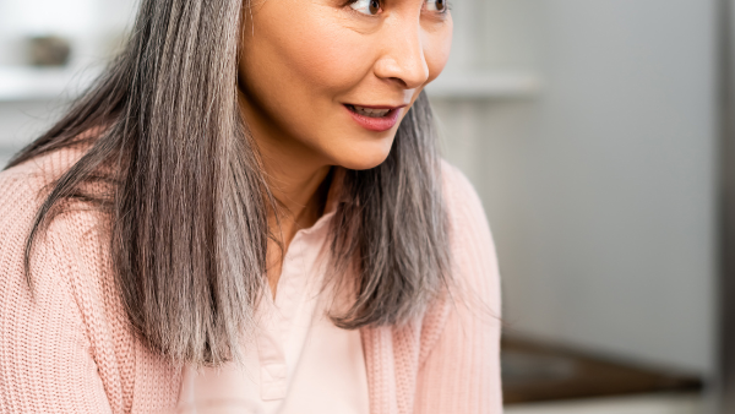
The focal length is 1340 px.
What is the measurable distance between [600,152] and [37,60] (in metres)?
1.48

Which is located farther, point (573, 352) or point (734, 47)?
point (573, 352)

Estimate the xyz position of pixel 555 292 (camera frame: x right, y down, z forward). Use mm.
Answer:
(530, 240, 3774)

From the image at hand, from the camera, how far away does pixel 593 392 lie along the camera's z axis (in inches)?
122

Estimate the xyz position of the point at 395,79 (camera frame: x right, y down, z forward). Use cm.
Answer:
(3, -12, 126)

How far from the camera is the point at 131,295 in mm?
1263

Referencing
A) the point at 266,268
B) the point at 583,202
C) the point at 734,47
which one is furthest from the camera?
the point at 583,202

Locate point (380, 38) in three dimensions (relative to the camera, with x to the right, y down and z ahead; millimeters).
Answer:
(12, -157, 1247)

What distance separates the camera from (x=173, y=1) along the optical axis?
1.28 m

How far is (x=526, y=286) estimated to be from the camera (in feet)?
12.8

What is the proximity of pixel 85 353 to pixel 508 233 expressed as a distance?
280cm

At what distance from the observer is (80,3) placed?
11.6ft

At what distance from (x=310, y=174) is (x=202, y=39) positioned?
0.76ft

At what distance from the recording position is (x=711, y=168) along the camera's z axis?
3.17m

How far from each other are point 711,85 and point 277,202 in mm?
1949

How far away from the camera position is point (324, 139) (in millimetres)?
1276

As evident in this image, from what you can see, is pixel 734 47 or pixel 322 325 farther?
pixel 734 47

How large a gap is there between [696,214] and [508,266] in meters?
0.87

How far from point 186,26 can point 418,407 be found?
0.52m

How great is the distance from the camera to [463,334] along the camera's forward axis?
59.9 inches

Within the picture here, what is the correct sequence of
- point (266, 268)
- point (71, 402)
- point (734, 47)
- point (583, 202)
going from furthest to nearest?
point (583, 202)
point (734, 47)
point (266, 268)
point (71, 402)

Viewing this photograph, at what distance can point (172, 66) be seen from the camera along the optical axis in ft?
4.21

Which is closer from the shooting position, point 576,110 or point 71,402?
point 71,402
